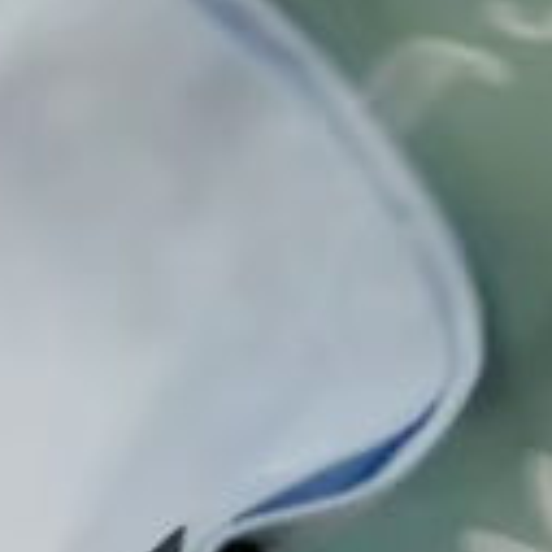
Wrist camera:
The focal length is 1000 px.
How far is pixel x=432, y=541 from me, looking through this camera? In this image, the depth of pixel x=432, y=541 is roughly 7.0 inches.
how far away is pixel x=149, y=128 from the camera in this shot Pixel x=149, y=128 sits 6.4 inches from the camera.
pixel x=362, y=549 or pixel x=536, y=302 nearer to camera Between pixel x=362, y=549 and pixel x=536, y=302, the one closer to the camera is pixel x=536, y=302.
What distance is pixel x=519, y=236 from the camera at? From the viewpoint of this photo, pixel x=519, y=236 is 5.6 inches away.
